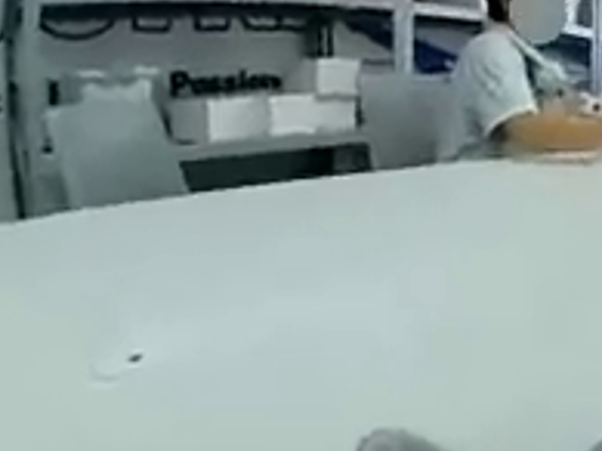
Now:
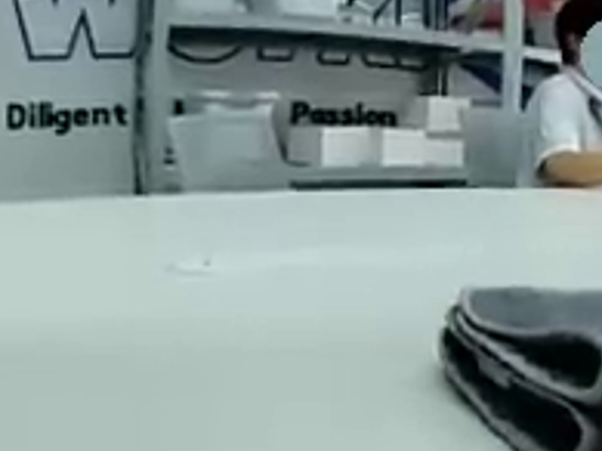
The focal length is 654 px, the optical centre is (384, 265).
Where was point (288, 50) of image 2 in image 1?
[165, 20]
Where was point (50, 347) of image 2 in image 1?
out of view
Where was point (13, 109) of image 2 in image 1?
out of view
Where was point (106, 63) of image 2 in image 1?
out of view
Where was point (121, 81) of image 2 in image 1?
out of view
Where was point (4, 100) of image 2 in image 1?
out of view
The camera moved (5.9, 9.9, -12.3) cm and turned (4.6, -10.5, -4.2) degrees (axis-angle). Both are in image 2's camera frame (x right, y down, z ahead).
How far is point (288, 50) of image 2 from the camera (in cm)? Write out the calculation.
In image 1: (165, 20)
Lens distortion: too large to triangulate
Estimated depth ≈ 274.6 cm
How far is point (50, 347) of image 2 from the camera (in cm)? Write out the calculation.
In image 1: out of view, so can't triangulate
Estimated depth ≈ 39.0 cm
